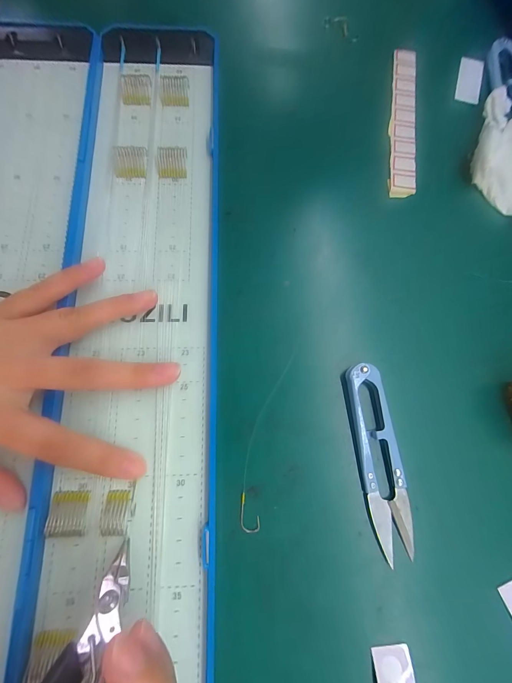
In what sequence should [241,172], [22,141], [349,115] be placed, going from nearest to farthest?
[22,141] < [349,115] < [241,172]

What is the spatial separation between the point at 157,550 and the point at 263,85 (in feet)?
1.409

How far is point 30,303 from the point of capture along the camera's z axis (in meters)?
0.162

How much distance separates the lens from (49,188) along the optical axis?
0.650ft

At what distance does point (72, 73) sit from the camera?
0.226 m

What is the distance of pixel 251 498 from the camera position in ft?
0.536

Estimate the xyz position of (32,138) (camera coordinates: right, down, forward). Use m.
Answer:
(-0.155, -0.141, 0.207)

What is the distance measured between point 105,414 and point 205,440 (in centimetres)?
5.7

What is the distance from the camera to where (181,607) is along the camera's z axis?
147 mm

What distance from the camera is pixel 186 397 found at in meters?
0.170

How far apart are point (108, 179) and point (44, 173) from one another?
0.042 m

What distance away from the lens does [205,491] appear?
160 millimetres

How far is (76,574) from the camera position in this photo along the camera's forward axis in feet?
0.486

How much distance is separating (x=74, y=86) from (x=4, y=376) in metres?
0.224

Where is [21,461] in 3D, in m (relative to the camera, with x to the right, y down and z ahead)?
(-0.125, 0.064, 0.160)

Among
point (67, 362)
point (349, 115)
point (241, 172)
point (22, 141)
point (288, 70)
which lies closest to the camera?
point (67, 362)

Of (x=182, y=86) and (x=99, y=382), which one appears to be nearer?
(x=99, y=382)

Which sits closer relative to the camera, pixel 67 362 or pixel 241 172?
pixel 67 362

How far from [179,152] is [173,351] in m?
0.138

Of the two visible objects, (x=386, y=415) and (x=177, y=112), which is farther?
(x=177, y=112)

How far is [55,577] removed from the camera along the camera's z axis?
0.147 metres

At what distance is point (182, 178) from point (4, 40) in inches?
7.10

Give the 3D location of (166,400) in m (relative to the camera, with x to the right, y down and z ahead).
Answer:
(-0.050, 0.033, 0.169)
